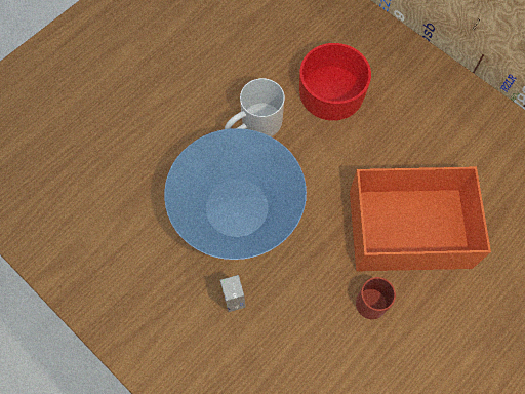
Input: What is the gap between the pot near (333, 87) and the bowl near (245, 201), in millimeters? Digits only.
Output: 109
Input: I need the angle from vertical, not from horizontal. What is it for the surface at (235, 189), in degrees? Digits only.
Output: 90
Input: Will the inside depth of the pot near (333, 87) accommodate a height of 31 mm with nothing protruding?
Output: yes
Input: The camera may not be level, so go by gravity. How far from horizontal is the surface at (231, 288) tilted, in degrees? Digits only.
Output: 0
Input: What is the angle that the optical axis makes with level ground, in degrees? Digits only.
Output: 68
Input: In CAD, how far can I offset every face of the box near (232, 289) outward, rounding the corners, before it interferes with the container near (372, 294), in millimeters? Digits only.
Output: 173
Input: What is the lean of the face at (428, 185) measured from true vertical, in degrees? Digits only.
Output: 0
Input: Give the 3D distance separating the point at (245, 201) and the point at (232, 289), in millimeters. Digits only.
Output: 187
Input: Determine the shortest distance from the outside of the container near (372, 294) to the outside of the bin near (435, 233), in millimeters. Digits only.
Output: 28
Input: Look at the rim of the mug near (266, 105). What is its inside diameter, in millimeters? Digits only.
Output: 71
